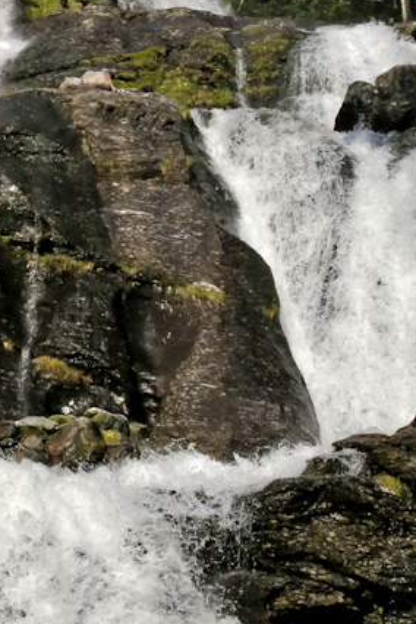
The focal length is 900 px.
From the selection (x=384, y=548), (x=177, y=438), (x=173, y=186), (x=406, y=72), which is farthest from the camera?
(x=406, y=72)

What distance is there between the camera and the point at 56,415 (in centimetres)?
1606

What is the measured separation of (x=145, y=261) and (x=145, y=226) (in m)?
0.88

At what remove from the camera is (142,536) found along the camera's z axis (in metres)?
12.6

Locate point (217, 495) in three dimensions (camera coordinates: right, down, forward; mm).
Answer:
(112, 2546, 13139)

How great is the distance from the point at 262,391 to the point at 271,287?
2638 mm

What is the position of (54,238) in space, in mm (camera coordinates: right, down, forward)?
(-3044, -1467, 17700)

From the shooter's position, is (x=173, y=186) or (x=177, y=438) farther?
(x=173, y=186)

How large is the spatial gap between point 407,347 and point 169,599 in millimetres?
8750

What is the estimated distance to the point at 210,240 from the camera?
18415 millimetres

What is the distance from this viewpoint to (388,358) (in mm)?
18733

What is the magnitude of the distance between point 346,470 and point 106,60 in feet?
58.3

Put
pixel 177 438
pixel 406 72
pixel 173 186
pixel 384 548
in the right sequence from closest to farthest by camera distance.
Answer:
1. pixel 384 548
2. pixel 177 438
3. pixel 173 186
4. pixel 406 72

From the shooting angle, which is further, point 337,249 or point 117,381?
point 337,249

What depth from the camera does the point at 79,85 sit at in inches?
844

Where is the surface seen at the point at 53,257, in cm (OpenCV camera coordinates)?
(-304, -108, 1756)

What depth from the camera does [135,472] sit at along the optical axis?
14268 mm

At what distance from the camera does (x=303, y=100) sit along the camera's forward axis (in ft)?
86.9

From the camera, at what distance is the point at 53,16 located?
30.2 meters

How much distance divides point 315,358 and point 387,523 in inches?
283

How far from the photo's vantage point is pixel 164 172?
19.3 meters

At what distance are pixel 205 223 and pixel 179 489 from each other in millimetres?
6791

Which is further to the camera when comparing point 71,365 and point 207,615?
point 71,365
